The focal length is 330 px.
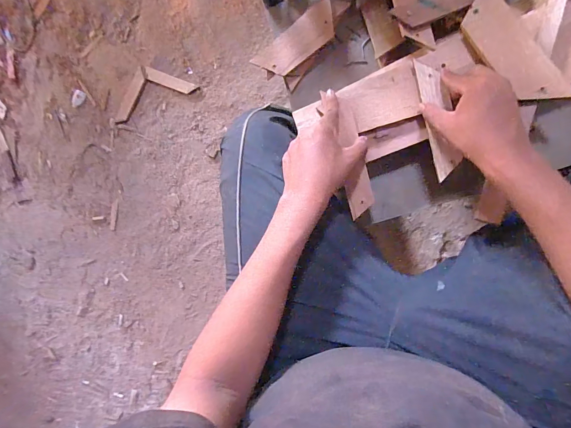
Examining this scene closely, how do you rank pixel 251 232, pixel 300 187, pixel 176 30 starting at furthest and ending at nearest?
pixel 176 30, pixel 251 232, pixel 300 187

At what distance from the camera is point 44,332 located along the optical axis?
113.6 cm

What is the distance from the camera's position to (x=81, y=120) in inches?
42.01

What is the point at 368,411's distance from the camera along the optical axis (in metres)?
0.269

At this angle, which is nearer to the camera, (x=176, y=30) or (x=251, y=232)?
(x=251, y=232)

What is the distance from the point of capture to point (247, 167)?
0.470 m

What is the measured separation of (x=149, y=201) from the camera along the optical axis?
40.75 inches

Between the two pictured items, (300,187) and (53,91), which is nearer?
(300,187)

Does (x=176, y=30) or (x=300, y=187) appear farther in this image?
(x=176, y=30)

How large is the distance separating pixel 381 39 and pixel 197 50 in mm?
685

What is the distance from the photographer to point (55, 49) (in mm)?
1054

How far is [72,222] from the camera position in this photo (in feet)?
3.460

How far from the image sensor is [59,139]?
42.12 inches

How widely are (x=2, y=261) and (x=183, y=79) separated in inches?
33.50

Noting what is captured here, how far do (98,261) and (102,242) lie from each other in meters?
0.063

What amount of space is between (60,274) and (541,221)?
49.09 inches

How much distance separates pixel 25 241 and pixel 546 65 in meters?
1.383

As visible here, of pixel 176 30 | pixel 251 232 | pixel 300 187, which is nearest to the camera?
pixel 300 187

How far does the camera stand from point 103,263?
3.464ft

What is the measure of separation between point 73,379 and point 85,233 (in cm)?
51.5

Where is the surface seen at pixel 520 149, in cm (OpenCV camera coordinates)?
(25.1, -6.9, 35.1)

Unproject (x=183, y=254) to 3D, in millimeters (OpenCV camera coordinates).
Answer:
(-317, 125, 1020)

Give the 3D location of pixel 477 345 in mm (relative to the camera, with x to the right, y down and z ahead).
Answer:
(207, 142, 355)
